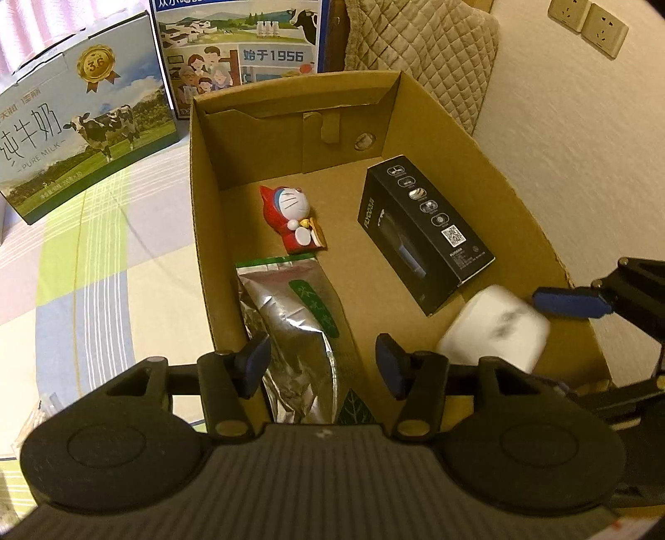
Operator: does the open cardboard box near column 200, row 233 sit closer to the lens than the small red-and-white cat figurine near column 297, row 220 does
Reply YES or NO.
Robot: YES
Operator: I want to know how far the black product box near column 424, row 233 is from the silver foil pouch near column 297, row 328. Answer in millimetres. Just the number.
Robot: 121
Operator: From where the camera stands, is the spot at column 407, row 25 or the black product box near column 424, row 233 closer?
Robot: black product box near column 424, row 233
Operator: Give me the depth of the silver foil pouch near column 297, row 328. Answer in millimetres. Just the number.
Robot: 227
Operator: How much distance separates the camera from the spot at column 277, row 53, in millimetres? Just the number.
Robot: 310
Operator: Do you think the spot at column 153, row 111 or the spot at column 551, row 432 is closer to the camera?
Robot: spot at column 551, row 432
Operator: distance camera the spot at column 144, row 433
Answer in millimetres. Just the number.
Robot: 51
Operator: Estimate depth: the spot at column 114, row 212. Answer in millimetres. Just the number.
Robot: 320
